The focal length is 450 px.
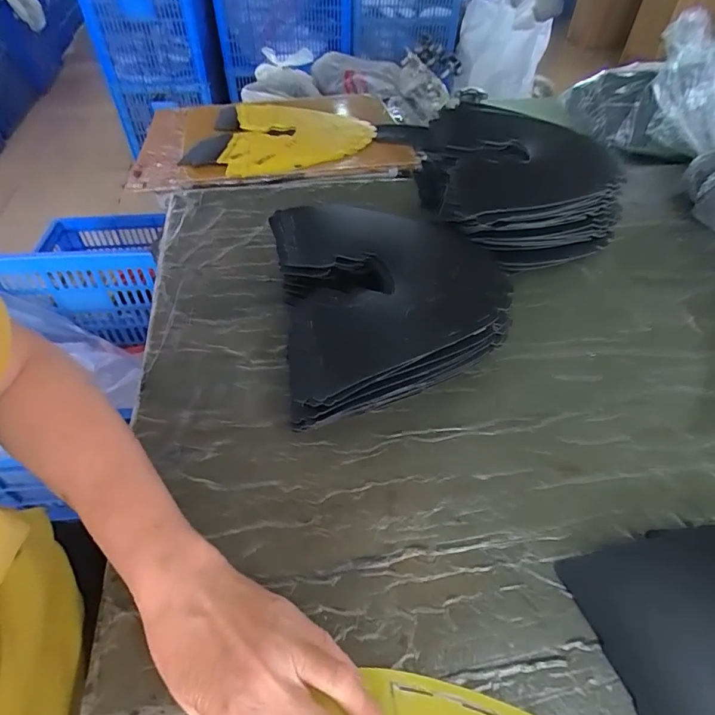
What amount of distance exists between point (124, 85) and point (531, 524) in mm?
2237

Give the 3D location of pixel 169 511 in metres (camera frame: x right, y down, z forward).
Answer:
(-0.122, 0.100, 0.291)

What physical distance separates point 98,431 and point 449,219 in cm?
42.2

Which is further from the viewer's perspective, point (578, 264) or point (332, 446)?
point (578, 264)

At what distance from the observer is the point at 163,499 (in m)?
0.29

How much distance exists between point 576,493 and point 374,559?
18.1 centimetres

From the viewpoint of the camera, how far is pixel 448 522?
35.8 centimetres

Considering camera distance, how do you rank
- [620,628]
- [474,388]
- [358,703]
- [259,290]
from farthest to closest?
[259,290]
[474,388]
[620,628]
[358,703]

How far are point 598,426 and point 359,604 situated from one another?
0.27m

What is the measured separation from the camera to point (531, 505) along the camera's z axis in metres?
0.37

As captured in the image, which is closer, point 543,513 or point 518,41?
point 543,513

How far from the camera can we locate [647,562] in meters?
0.33

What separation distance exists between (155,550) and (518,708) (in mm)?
246

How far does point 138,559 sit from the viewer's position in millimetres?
272

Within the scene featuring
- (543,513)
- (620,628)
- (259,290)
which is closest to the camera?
(620,628)

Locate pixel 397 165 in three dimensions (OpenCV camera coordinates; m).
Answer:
(0.067, -0.321, 0.746)

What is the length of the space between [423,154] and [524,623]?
2.237ft

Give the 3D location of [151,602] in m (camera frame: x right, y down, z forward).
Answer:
(-0.120, 0.142, 0.260)

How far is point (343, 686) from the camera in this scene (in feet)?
0.82

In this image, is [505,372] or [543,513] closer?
[543,513]

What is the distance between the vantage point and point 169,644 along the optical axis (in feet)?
0.82

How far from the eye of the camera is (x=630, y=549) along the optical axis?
0.34 meters

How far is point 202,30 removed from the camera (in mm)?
1778
